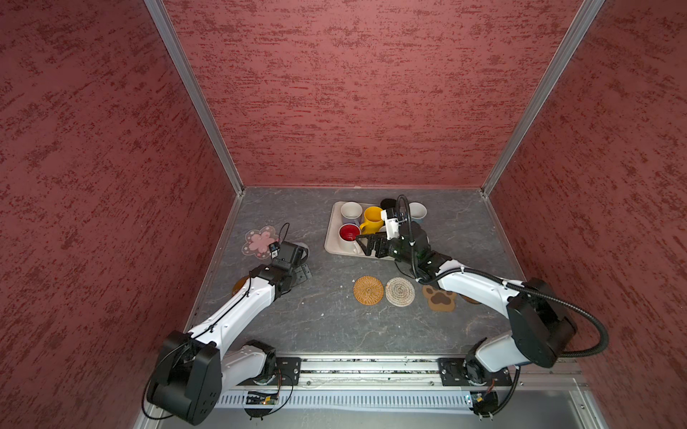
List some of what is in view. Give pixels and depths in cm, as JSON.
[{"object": "brown woven rattan coaster", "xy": [368, 290], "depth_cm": 91.8}]
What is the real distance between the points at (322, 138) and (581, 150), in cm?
85.8
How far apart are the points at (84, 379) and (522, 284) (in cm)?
91.8
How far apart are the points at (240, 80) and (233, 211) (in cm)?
58.1
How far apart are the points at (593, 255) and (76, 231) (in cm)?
125.2
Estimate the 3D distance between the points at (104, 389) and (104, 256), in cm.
30.9
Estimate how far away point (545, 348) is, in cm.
43.4
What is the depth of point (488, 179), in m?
1.209
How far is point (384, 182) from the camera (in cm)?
125.5
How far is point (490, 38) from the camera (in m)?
0.779
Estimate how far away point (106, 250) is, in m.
0.595
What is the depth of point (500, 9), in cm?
72.2
